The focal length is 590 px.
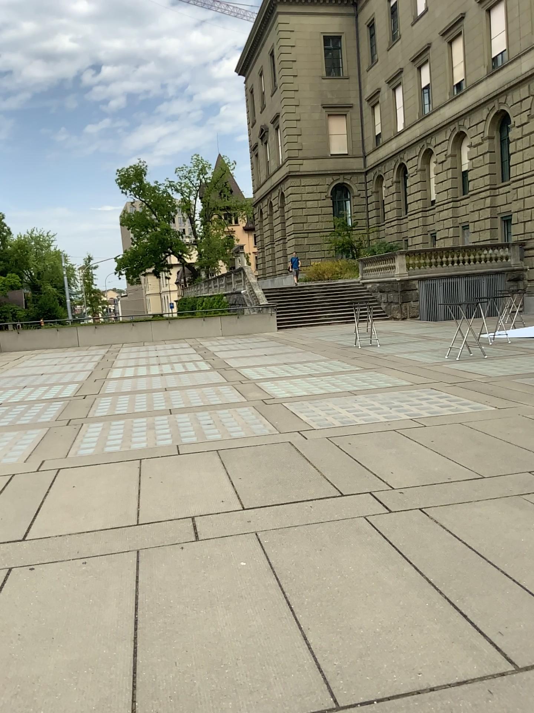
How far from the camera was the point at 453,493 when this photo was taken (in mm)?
4277

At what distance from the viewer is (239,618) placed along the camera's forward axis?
280cm

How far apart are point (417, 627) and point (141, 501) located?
242 cm

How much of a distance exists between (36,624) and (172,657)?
79 cm

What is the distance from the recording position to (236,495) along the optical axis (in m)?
4.45

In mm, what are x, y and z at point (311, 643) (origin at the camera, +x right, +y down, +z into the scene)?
(188, 1251, 2566)

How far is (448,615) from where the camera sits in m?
2.71

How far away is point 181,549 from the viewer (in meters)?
3.61

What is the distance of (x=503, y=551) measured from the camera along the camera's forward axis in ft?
10.9

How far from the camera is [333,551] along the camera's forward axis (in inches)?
136

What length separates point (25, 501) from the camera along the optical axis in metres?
4.56

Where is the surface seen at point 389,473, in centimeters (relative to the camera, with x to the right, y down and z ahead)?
(98, 96, 477)

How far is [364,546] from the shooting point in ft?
11.5

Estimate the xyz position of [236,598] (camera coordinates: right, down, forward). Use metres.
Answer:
(-0.16, 1.23, 2.97)
